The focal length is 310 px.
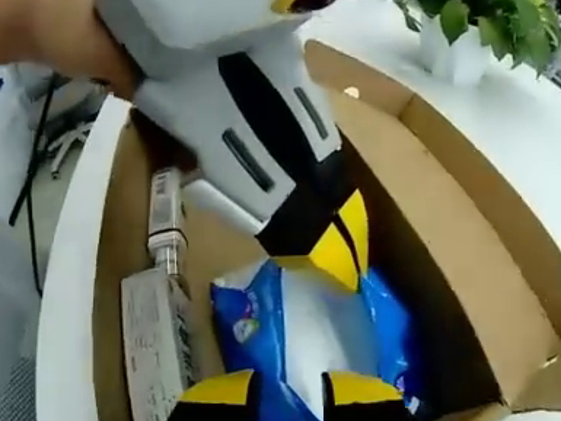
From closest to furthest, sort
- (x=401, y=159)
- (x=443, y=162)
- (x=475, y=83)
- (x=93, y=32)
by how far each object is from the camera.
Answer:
1. (x=93, y=32)
2. (x=401, y=159)
3. (x=443, y=162)
4. (x=475, y=83)

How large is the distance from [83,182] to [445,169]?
0.408 metres

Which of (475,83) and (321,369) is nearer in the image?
(321,369)

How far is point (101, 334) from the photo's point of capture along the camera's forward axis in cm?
11.2

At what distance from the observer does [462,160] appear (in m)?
0.263

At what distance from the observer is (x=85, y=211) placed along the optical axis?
0.932 ft

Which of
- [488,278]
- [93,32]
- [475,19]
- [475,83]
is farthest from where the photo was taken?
[475,83]

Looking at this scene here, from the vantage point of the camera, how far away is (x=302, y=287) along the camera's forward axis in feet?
0.483

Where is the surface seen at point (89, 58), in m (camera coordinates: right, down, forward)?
(-0.065, -0.053, 0.081)

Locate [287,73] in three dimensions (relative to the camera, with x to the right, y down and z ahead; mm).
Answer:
(3, -59, 123)

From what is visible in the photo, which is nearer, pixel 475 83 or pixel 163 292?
pixel 163 292

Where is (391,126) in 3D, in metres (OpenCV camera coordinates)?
(0.111, -0.087, 0.288)

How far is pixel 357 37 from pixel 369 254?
68.9cm

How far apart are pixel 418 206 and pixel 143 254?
0.185m

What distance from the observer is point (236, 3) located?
65 millimetres

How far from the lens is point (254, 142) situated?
0.107m

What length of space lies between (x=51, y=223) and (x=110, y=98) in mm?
1322

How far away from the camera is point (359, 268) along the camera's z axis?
0.468 ft

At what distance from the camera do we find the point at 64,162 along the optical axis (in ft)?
5.643

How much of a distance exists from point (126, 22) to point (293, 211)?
8.8cm

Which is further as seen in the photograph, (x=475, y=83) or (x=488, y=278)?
(x=475, y=83)

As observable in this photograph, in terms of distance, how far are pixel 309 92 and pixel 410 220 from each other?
77 millimetres

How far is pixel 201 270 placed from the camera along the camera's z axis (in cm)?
22.6
